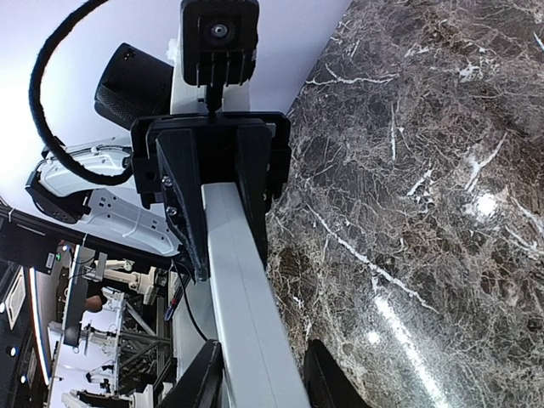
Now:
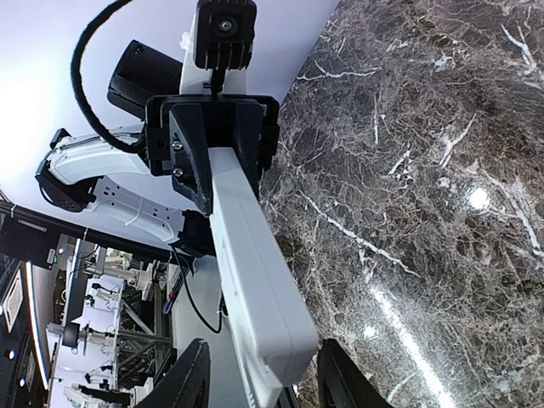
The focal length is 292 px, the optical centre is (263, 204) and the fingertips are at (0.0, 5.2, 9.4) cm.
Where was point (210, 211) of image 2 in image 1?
[206, 277]
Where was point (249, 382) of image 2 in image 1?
out of view
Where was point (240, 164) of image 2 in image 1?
[244, 210]
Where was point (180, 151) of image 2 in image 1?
[171, 188]
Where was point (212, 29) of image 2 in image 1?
[201, 35]
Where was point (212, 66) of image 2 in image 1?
[205, 82]
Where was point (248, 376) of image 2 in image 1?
out of view
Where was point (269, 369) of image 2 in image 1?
out of view
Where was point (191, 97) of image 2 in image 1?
[184, 118]
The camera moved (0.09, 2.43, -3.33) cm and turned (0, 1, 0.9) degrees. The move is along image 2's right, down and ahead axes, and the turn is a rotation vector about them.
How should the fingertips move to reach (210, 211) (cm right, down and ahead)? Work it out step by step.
Match in image 1: (206, 277)
Lens distortion: small
With the camera's turn undone = (206, 277) rotated by (0, -1, -0.9) degrees = (202, 278)
Disparity in y = 278 - 211 = 67 px
Pixels from centre = 278 - 204 = 74 px
Depth = (focal length * move down - pixels from centre * move ahead) / disparity = (292 * 2.43 - 74 * (-3.33)) / 67 = (709.56 - (-246.42)) / 67 = 955.98 / 67 = 14.3 cm
Right of the camera = (x - centre x) * depth / focal length = (210 - 263) * 14.3 / 292 = -2.6 cm
Down from the camera = (y - centre y) * depth / focal length = (211 - 204) * 14.3 / 292 = 0.3 cm
Offset = (right, down, depth) - fingertips = (-2.6, 0.3, 14.3) - (0.0, 5.2, 9.4) = (-2.6, -4.9, 4.9) cm
Is that point where the fingertips would close? no
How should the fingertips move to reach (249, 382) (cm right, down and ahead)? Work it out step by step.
Match in image 1: out of view, so can't triangulate
Depth ≈ 8.9 cm
Right of the camera ≈ -0.5 cm
Down from the camera ≈ 6.2 cm
Offset = (right, down, depth) - fingertips = (-0.5, 6.2, 8.9) - (0.0, 5.2, 9.4) = (-0.5, 1.0, -0.5) cm
Is that point where the fingertips would close? yes
